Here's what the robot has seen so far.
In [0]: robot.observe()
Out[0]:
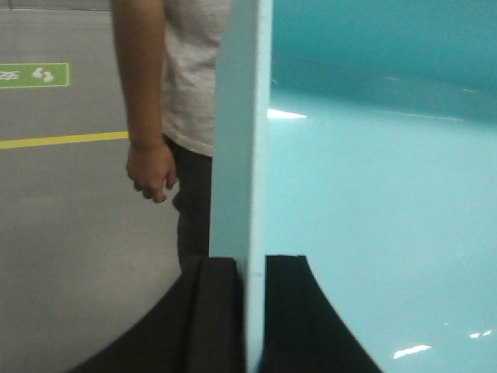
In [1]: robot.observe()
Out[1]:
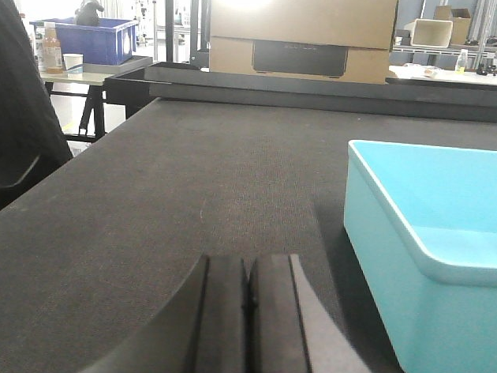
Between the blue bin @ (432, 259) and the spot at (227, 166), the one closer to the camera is the blue bin @ (432, 259).
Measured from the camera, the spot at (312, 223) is 0.47m away.
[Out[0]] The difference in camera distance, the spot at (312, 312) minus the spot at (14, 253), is -1.31m.
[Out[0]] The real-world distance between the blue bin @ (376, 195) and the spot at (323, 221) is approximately 0.04m.
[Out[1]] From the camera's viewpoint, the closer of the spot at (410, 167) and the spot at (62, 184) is the spot at (410, 167).
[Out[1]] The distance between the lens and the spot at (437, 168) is 0.44m.
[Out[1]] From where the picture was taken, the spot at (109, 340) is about 0.29m away.
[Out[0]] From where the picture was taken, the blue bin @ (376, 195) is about 0.23m away.
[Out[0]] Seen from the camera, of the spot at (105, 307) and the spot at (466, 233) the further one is the spot at (105, 307).
